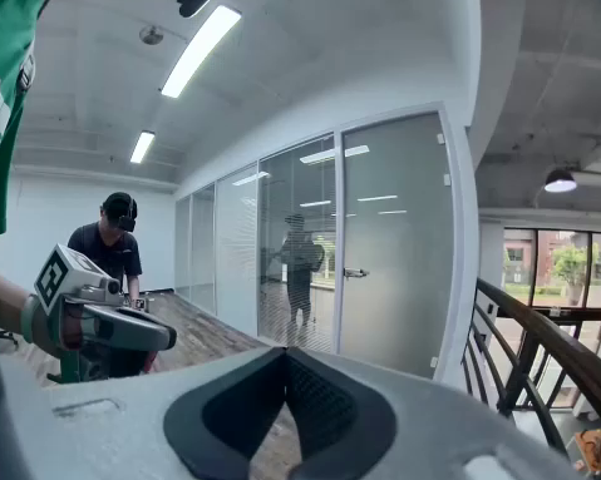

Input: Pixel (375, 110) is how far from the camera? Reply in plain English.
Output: 1.49 m from the camera.
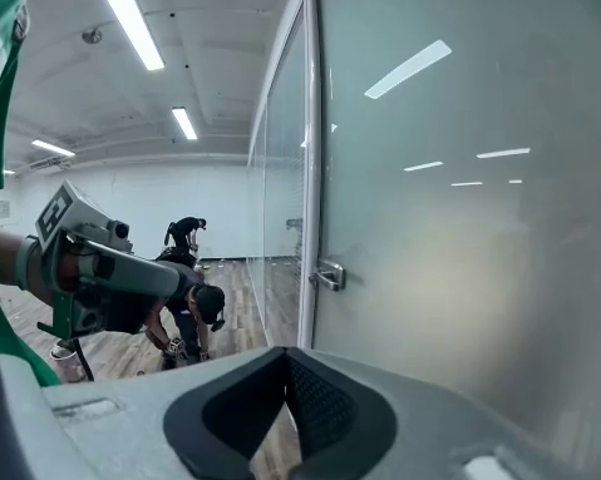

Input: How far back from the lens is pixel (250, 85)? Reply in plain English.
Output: 2.82 m from the camera.
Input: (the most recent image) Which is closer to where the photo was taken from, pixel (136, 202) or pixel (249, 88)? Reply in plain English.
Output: Pretty sure it's pixel (249, 88).
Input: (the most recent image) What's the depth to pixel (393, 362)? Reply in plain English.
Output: Approximately 0.34 m.
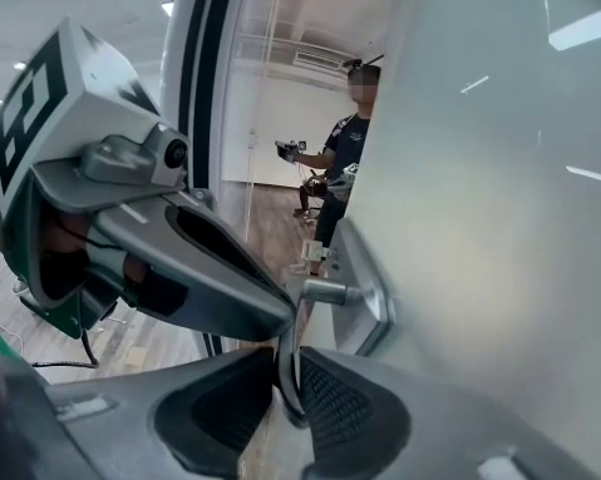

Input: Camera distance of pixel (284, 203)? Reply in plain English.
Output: 3.68 m.
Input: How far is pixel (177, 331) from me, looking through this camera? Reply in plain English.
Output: Looks like 1.03 m.
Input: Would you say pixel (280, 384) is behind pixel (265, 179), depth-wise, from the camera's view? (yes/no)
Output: No.
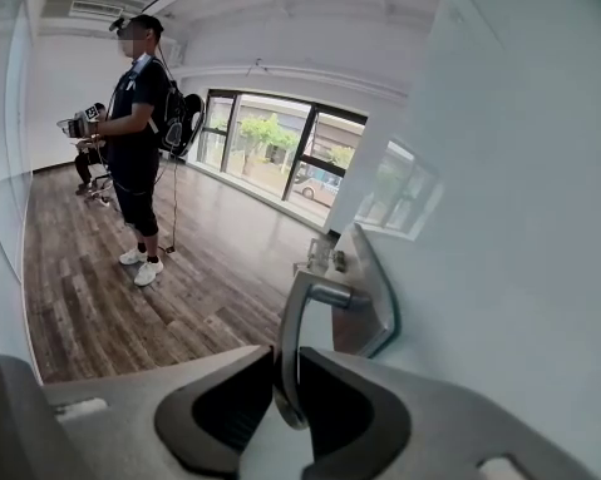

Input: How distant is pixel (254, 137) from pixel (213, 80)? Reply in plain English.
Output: Looks like 1.53 m.
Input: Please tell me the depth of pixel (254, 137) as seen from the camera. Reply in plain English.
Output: It's about 3.33 m away.
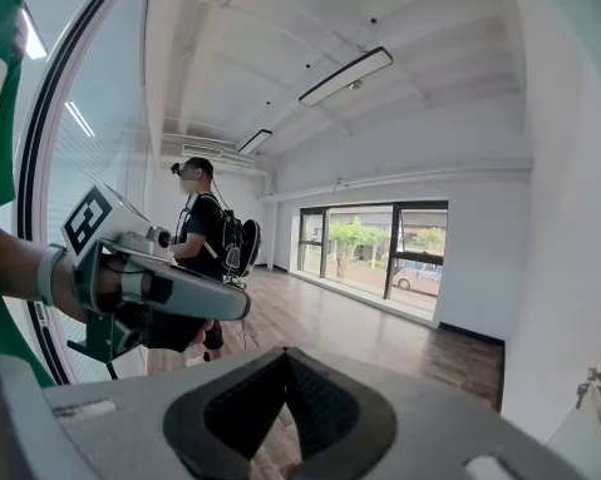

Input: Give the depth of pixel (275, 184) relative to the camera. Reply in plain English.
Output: Around 5.23 m.
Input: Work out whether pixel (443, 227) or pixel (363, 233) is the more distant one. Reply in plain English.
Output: I'd go with pixel (363, 233).
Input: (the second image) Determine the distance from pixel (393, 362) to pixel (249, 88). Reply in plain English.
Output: It's about 4.10 m.
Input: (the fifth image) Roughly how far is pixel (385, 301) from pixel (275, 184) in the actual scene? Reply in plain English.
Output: They're about 4.02 m apart.
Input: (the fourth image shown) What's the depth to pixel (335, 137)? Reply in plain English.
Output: The depth is 2.77 m.
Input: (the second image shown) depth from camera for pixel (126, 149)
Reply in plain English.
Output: Approximately 3.27 m.
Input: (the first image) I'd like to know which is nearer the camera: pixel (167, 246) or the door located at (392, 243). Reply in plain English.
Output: The door located at (392, 243) is closer to the camera.
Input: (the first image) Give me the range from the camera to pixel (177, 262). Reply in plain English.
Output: Somewhere near 4.07 m.
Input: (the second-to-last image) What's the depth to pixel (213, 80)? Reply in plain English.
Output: About 2.97 m from the camera.
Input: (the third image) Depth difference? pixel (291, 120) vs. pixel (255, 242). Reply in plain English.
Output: Pixel (291, 120) is farther by 1.63 m.
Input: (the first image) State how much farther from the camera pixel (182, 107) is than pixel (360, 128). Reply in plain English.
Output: 0.94 m more distance.
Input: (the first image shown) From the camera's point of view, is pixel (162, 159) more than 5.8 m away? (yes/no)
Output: No.
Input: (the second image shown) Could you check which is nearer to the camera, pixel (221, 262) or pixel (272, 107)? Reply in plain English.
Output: The nearer one is pixel (272, 107).
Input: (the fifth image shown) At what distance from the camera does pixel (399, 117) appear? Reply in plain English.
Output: I'd say 2.64 m.
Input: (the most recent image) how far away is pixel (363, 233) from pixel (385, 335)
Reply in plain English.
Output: It comes to 2.01 m.
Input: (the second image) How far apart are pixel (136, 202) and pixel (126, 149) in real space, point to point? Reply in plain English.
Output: It's about 1.31 m.
